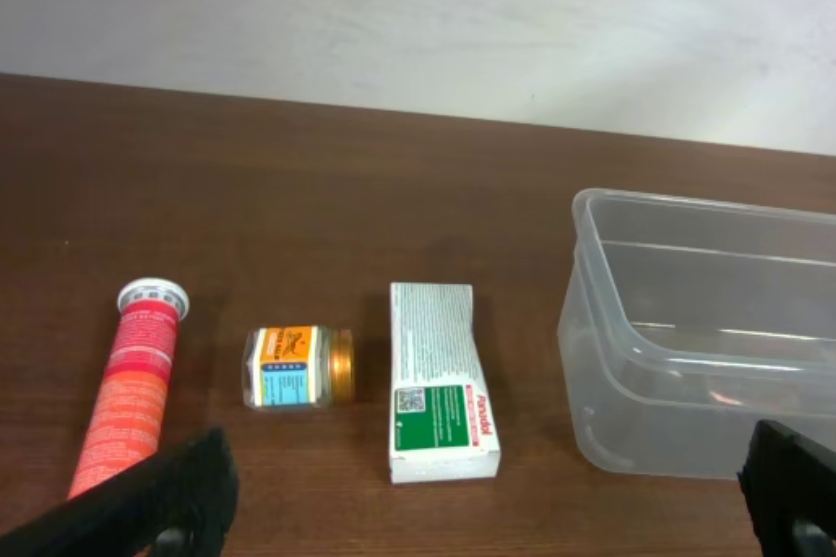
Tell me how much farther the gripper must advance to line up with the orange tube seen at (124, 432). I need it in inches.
Around 3.7 inches.

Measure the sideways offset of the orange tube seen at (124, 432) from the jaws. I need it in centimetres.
Left by 15.6 centimetres.

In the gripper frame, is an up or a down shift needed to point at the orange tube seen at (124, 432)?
Down.

